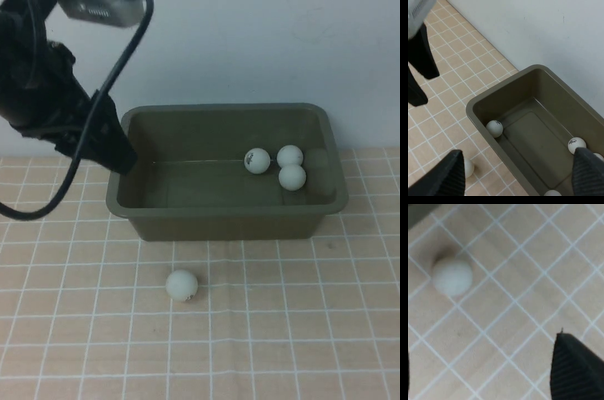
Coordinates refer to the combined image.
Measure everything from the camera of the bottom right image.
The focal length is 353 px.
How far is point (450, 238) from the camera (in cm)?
36.6
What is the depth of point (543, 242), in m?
0.388
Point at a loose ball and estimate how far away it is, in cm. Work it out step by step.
Location: (452, 276)
Edges: (451, 256), (451, 297)
Size in pixels = 297 − 256 = 41 px
Real size ≈ 3.8 cm
Depth = focal length × real size / size in pixels = 353 × 3.8 / 41 = 32.7 cm
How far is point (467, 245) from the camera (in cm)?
36.9
